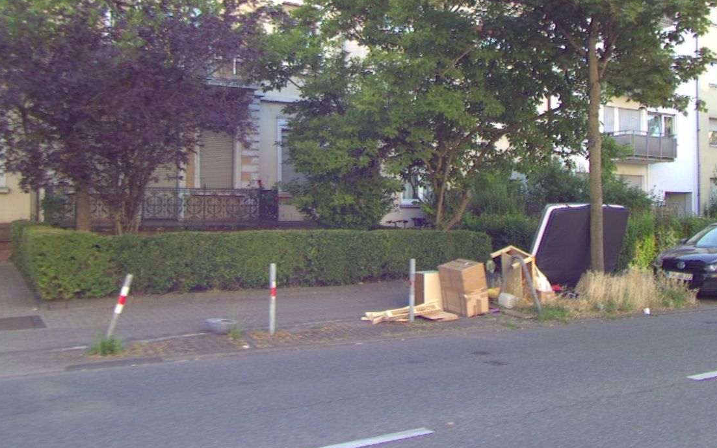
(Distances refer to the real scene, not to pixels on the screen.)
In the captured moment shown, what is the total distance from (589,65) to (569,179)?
39.3ft

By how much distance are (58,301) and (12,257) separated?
4.44 m

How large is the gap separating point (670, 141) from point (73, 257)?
27.7 metres

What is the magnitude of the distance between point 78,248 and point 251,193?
22.1 feet

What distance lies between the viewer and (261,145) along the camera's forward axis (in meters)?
18.9

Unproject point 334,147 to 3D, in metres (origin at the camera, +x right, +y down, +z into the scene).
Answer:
(-0.48, -1.42, 12.20)

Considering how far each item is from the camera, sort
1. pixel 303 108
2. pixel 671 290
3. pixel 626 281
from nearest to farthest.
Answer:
pixel 626 281, pixel 671 290, pixel 303 108

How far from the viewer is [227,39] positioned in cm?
893

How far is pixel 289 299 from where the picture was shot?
1087 cm

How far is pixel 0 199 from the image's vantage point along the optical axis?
15728 millimetres

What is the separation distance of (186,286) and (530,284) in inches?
236

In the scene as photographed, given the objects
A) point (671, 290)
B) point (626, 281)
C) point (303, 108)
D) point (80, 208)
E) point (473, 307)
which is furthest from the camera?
point (303, 108)

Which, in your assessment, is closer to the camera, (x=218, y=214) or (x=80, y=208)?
(x=80, y=208)

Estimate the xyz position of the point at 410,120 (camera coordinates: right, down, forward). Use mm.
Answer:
(1170, -2264, 14570)

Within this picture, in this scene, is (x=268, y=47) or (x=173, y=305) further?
(x=268, y=47)

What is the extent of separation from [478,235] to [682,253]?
3962mm

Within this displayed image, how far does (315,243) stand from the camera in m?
12.0

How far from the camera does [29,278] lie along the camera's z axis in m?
10.0

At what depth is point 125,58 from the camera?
33.5ft

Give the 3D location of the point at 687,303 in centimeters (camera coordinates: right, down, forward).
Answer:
(564, 131, 1141)

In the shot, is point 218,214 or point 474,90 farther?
point 218,214

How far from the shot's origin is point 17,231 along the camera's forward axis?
10664 millimetres

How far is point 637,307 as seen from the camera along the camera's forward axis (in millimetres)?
10911
